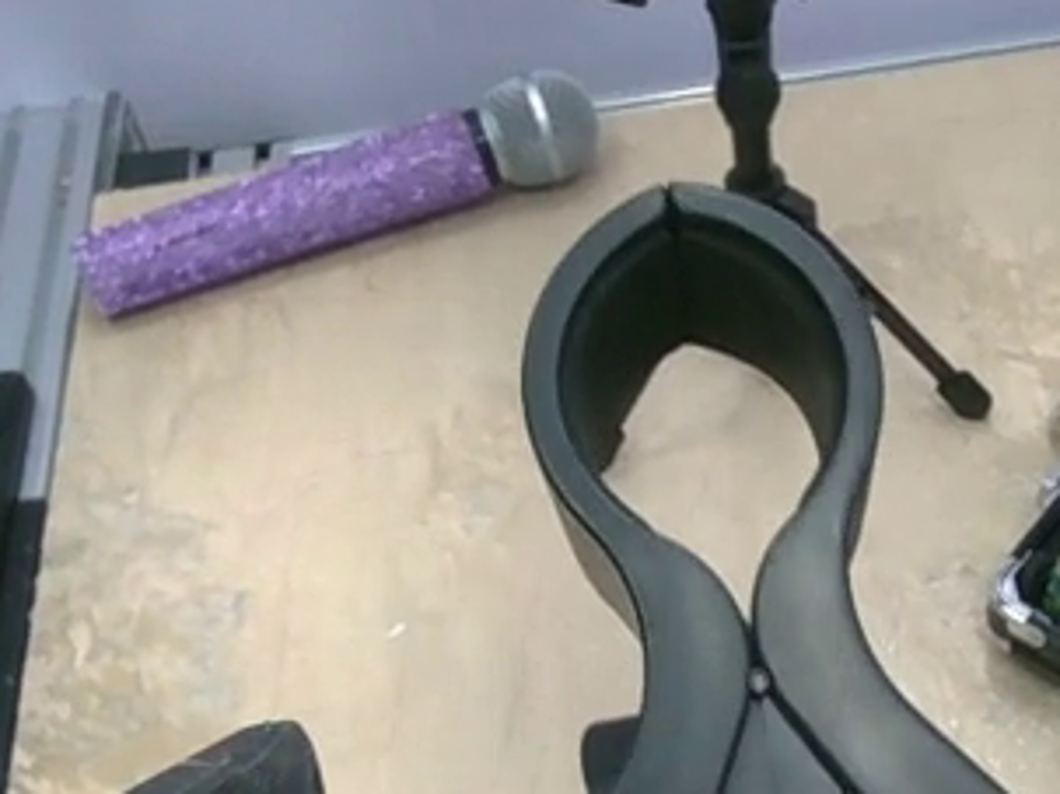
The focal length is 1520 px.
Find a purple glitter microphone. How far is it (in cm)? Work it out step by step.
Location: (414, 173)
Endpoints: (81, 269), (596, 112)
Apparent size = √((596 - 81)² + (269 - 112)²) = 538 px
True size ≈ 23.8 cm
Depth = focal length × true size / apparent size = 1520 × 23.8 / 538 = 67.2 cm
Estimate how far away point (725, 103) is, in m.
0.514
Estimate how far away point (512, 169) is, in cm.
69.0
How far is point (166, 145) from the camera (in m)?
0.790
